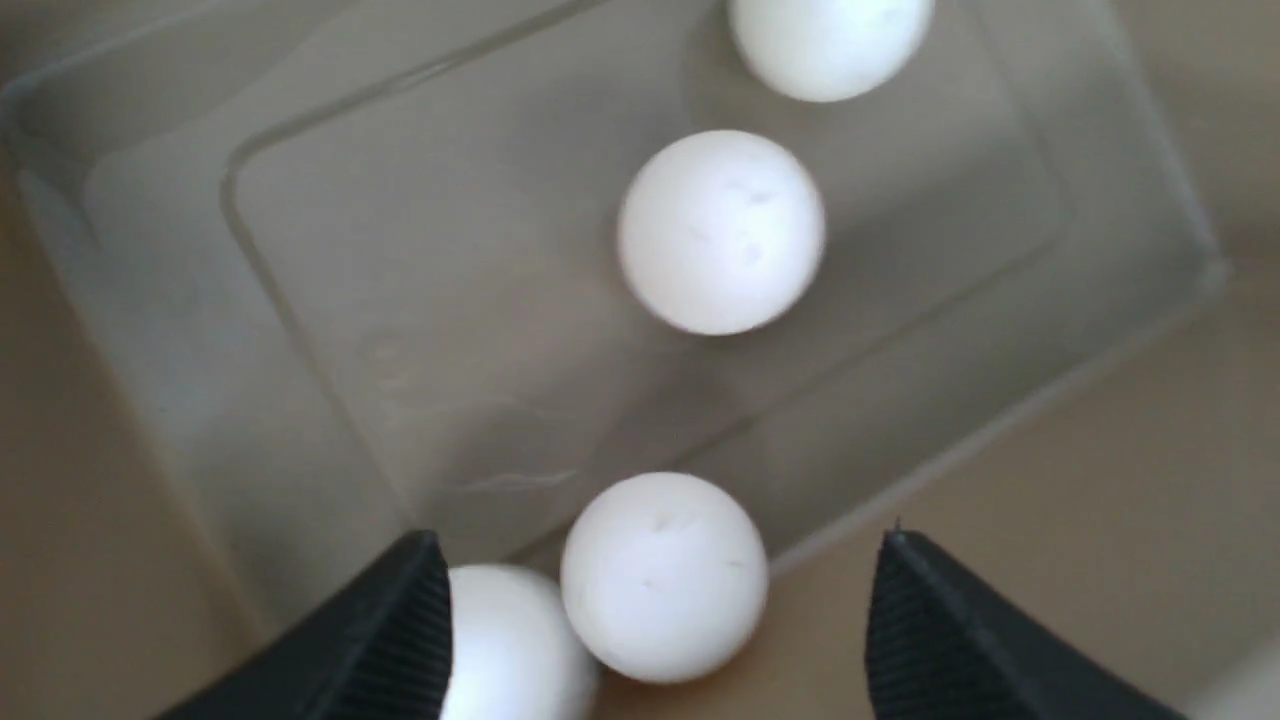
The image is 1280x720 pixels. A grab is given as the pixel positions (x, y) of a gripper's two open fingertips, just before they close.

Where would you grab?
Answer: [[622, 119], [763, 373]]

